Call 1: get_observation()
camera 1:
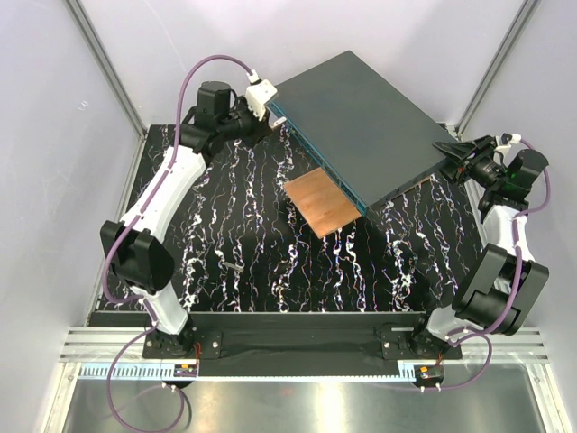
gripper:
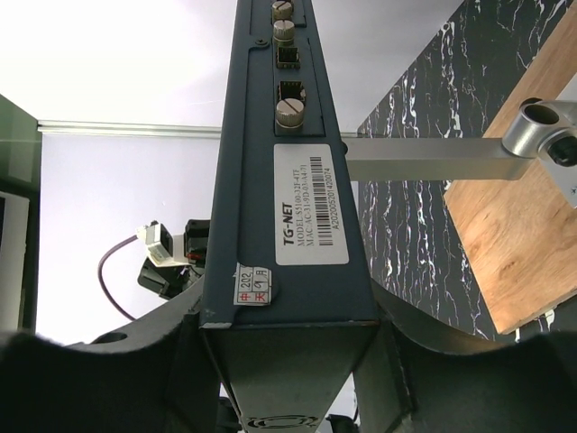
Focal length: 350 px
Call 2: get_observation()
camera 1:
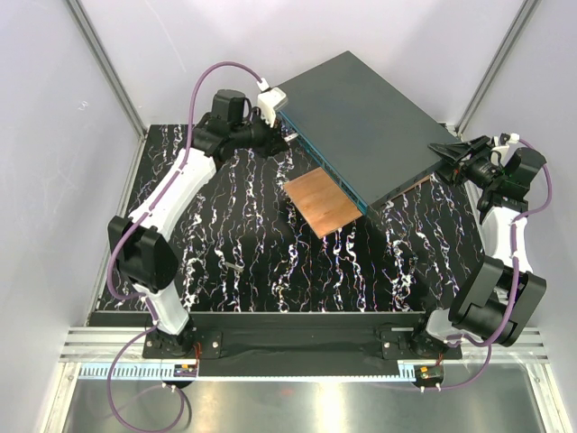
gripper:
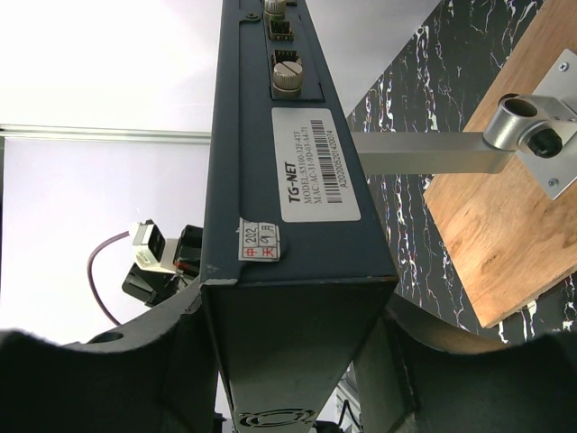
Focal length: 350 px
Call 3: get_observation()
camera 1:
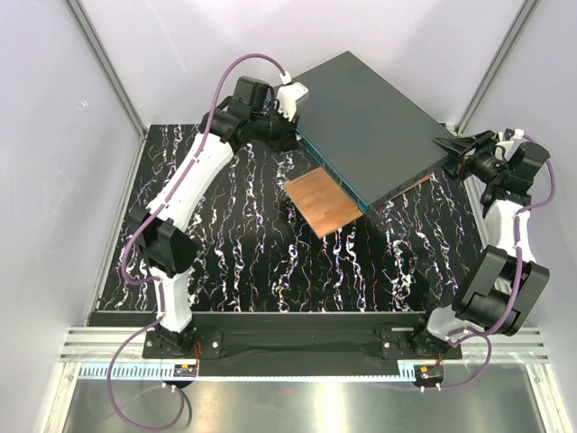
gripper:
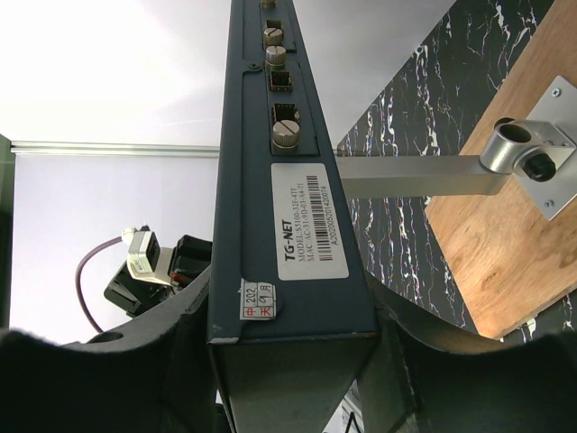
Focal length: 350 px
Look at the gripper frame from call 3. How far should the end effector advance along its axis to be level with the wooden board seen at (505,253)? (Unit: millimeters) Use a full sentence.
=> Only counting the approach direction, the wooden board seen at (505,253) is forward of the fingertip plane by 148 millimetres.
